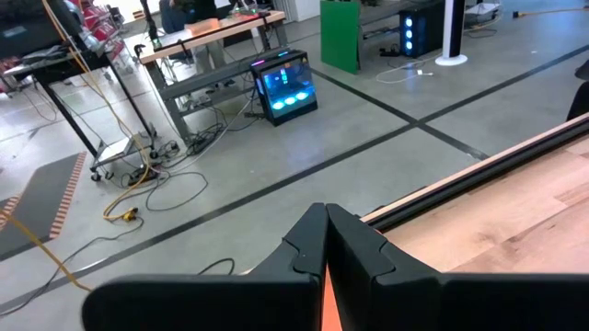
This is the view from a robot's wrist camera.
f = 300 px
**Question:** If you measured straight from the surface at (138, 230) to the surface at (497, 74) with a ruler, what would you get, in centimetres? No need to be exact. Say it as you would aloud.
**Answer:** Three hundred twelve centimetres

**Question:** The surface at (497, 74) or the surface at (138, 230): which one is farther away from the camera?
**Answer:** The surface at (497, 74)

**Question:** What's the spatial distance between the surface at (501, 55) and the surface at (469, 74), in centimetres? No need to be exact. Say it as you would aloud.
**Answer:** Fifty centimetres

**Question:** How far is the surface at (469, 74) from me, looking through this camera, in centimetres? No need to be exact. Say it as you would aloud.
**Answer:** Two hundred seventy centimetres

